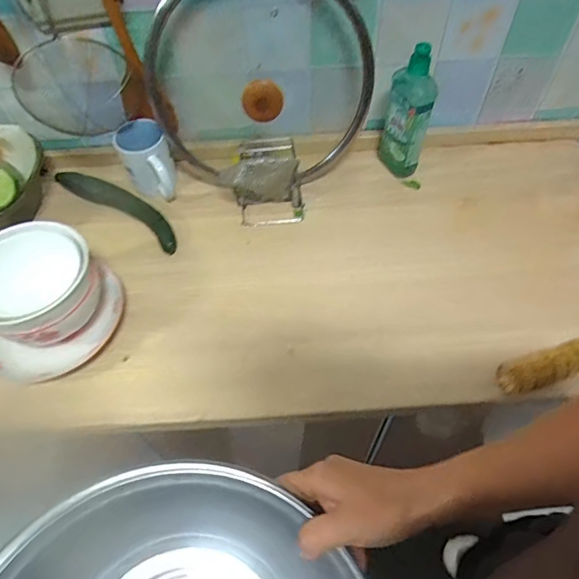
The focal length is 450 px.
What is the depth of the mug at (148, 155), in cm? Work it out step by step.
Edge pixels: (128, 121), (170, 201)
Real span ≈ 14.8 cm
Span in pixels = sqrt((170 - 128)^2 + (201 - 121)^2) = 90 px
Depth = focal length * real span / span in pixels = 450 * 14.8 / 90 = 74.0 cm
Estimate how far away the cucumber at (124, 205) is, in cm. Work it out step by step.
Edge pixels: (58, 172), (176, 247)
Real span ≈ 22.9 cm
Span in pixels = sqrt((176 - 58)^2 + (247 - 172)^2) = 140 px
Depth = focal length * real span / span in pixels = 450 * 22.9 / 140 = 73.6 cm
